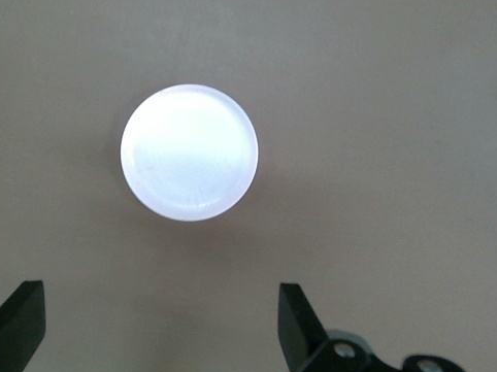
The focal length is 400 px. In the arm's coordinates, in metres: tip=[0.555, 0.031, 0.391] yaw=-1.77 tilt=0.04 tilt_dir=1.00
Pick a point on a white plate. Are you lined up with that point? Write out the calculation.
White plate: pixel (188, 143)
Going straight down, the gripper lands at: (191, 161)
Offset right in the picture ~ -0.004 m
Offset up in the picture ~ 0.026 m
Picture right, in the arm's axes = (cos(yaw), sin(yaw)) = (cos(-1.77), sin(-1.77)) = (-0.198, -0.980)
Picture up, in the arm's axes = (-sin(yaw), cos(yaw)) = (0.980, -0.198)
Move = offset right * picture right + offset up * picture up = -0.004 * (-0.198, -0.980) + 0.026 * (0.980, -0.198) = (0.026, -0.001) m
Target = tip + move = (0.555, 0.031) + (0.026, -0.001) = (0.581, 0.030) m
Length of the move = sqrt(0.026**2 + (-0.001)**2) = 0.026 m
Lined up (within 0.02 m)? 0.026 >= 0.02, so no
